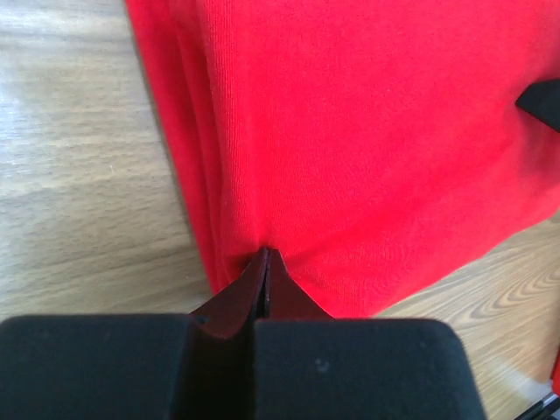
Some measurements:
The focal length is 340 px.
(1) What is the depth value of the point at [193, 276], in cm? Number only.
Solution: 14.8
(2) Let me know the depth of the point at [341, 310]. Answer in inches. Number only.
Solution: 6.7
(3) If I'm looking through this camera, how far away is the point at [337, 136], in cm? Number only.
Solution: 15.1
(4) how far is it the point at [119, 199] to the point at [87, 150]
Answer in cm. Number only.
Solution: 2.0
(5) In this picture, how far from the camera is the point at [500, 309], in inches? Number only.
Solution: 11.6
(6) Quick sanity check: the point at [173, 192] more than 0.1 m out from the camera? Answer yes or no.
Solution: yes
